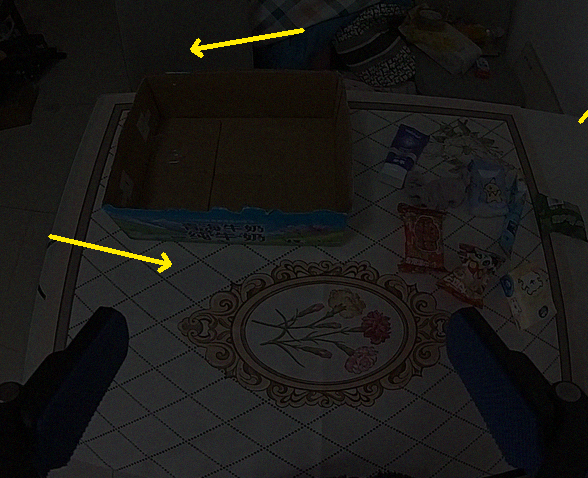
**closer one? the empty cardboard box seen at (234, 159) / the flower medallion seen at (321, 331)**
The flower medallion sits closer.

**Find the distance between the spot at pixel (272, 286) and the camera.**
It's 531 millimetres away.

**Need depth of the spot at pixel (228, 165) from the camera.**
Maybe 597 millimetres.

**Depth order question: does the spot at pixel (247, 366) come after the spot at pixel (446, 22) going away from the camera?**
No.

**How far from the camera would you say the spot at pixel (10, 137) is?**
Roughly 1465 millimetres.

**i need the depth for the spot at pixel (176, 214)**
Roughly 459 millimetres.

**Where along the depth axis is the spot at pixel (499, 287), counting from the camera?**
I'd estimate 528 millimetres.

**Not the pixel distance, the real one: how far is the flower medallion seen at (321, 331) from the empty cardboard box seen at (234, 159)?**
approx 298 millimetres

